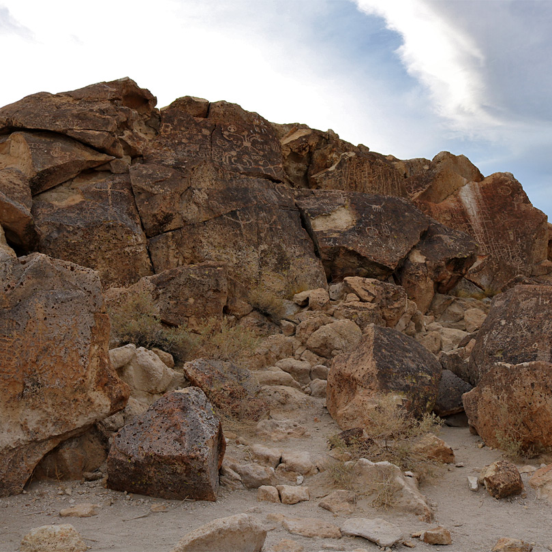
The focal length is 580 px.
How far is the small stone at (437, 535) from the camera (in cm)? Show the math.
Edge pixels: (420, 537), (451, 538)
True size ≈ 16.0 cm
Size in the image = √((451 - 420)² + (538 - 537)²) = 31 px
Depth = focal length × true size / size in the image = 580 × 16.0 / 31 = 299.4 cm
